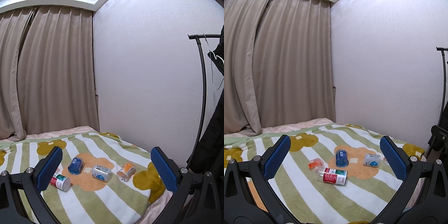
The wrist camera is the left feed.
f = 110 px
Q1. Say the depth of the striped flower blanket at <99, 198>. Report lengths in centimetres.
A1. ~29.6cm

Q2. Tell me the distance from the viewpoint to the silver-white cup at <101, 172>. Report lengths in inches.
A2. ~15.3in

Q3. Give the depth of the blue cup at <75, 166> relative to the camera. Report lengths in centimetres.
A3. ~44.4cm

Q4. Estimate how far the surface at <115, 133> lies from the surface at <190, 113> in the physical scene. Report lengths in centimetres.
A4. ~78.7cm

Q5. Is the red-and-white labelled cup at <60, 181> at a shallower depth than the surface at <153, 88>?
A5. yes

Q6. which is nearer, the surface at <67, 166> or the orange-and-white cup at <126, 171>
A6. the orange-and-white cup at <126, 171>

